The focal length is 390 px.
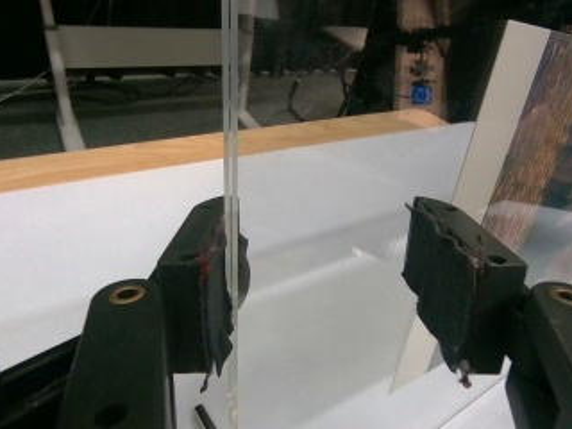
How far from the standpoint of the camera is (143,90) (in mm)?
2012

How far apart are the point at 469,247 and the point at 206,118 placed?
1.92 m

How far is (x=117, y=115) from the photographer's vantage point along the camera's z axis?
1.76 metres

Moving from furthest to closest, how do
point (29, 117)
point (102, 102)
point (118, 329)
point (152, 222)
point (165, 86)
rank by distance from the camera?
point (165, 86) → point (102, 102) → point (29, 117) → point (152, 222) → point (118, 329)

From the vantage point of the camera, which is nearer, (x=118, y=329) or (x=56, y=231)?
(x=118, y=329)

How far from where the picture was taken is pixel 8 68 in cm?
171.2

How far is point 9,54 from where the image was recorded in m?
1.69

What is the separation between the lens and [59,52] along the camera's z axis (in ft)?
4.59

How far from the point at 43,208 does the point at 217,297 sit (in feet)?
0.89

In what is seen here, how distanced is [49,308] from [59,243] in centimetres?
5.5

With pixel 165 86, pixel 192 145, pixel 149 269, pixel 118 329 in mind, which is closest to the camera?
pixel 118 329

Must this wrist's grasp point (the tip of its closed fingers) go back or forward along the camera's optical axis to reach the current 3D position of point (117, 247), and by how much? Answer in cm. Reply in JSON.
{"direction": "forward", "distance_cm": 16.0}

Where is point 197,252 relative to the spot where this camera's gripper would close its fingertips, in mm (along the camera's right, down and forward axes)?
(-28, 1, -36)

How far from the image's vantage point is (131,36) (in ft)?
5.01

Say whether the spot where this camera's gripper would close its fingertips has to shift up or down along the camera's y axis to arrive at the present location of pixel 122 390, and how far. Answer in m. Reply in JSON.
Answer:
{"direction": "down", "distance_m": 0.016}

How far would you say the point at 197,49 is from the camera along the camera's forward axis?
1.67 m

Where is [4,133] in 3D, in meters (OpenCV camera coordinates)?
(-1.090, -0.315, 1.486)

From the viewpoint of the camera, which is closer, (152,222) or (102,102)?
(152,222)

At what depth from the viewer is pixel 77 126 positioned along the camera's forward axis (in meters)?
1.56

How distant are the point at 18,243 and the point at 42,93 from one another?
1887mm

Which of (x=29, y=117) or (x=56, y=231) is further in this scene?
(x=29, y=117)

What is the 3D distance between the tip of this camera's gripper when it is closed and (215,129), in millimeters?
1784

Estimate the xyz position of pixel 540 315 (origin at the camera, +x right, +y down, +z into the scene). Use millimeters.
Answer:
(41, 16, 62)

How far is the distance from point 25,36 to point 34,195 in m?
1.82

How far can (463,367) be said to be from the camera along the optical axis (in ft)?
0.26

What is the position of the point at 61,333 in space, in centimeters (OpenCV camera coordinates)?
(-12.6, 6.7, 21.5)

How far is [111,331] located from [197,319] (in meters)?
0.02
